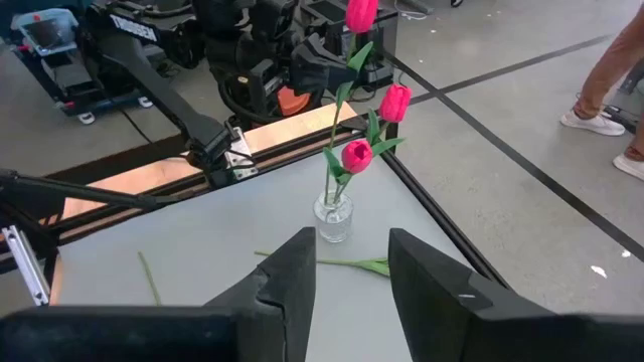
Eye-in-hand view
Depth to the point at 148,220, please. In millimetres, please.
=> 673 millimetres
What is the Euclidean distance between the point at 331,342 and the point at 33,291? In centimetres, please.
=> 54.9 centimetres
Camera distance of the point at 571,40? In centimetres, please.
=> 271.0 centimetres
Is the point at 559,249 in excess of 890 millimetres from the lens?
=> yes
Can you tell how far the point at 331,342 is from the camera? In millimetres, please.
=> 501 millimetres
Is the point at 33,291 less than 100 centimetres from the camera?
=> yes
